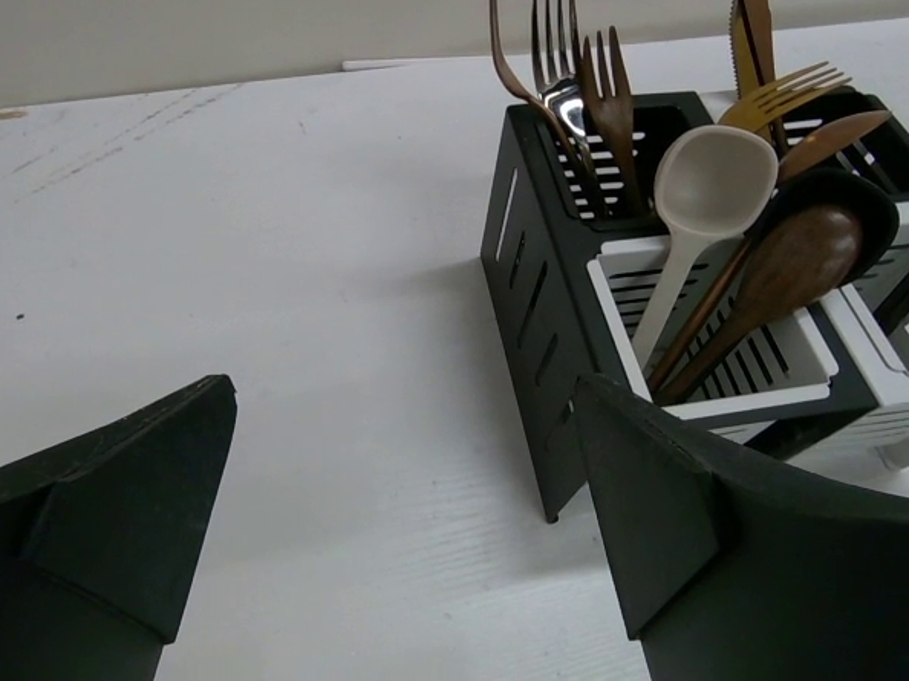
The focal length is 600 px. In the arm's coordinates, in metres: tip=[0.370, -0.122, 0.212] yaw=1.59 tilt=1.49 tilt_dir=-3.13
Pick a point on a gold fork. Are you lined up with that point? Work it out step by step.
Gold fork: pixel (767, 103)
Going straight down, the gripper lands at: (401, 568)
Gap right in the image ≈ 0.169 m
Gap up in the image ≈ 0.169 m
Image right, in the arm's axes = (cos(yaw), sin(yaw)) = (cos(1.59), sin(1.59)) = (-0.019, 1.000)
Image up, in the arm's axes = (-sin(yaw), cos(yaw)) = (-1.000, -0.019)
Move = gap right × image right + gap up × image up = 0.169 × (-0.019, 1.000) + 0.169 × (-1.000, -0.019) = (-0.172, 0.166) m
Goal = tip + move = (0.370, -0.122) + (-0.172, 0.166) = (0.198, 0.044) m
Length of the move = √((-0.172)² + 0.166²) = 0.239 m
Lined up (within 0.02 m)? 0.239 ≥ 0.02, so no
